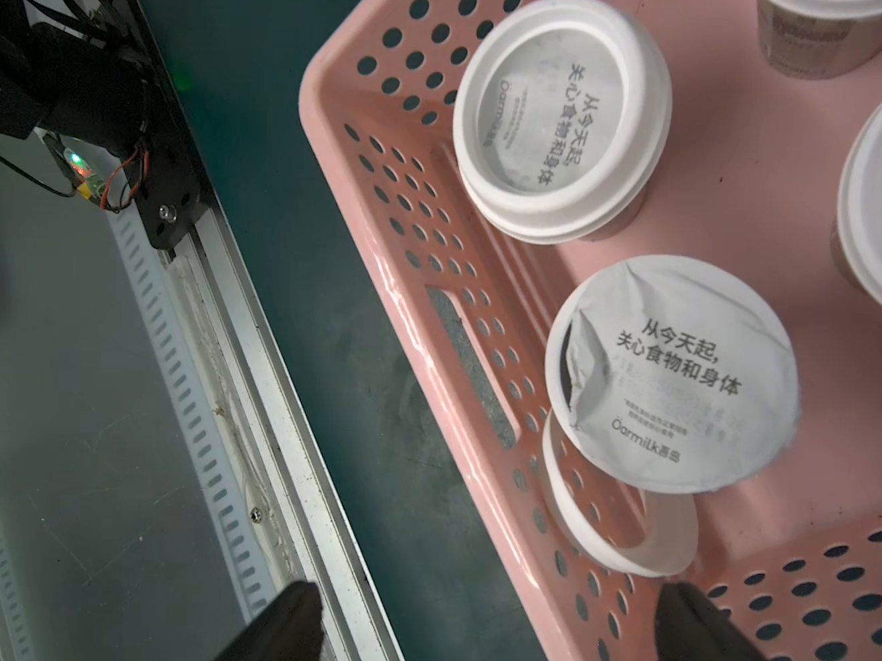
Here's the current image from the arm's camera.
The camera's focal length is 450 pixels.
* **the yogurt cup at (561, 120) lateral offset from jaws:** Right by 2.6 cm.
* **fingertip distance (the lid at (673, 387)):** 8.0 cm.
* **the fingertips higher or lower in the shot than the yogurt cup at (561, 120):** Lower.
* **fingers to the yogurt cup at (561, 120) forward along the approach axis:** 10.7 cm.
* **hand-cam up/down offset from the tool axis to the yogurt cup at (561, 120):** Up by 8.6 cm.
